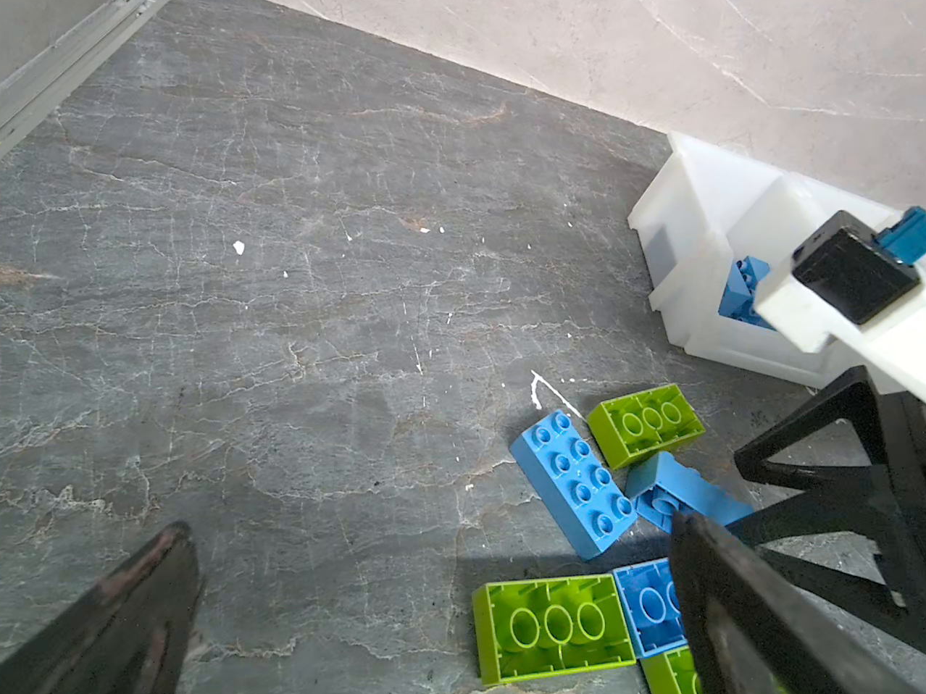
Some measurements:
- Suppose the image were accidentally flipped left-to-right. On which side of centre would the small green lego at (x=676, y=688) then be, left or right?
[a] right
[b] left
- [b] left
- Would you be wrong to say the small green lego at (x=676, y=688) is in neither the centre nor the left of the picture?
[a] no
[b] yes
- [a] no
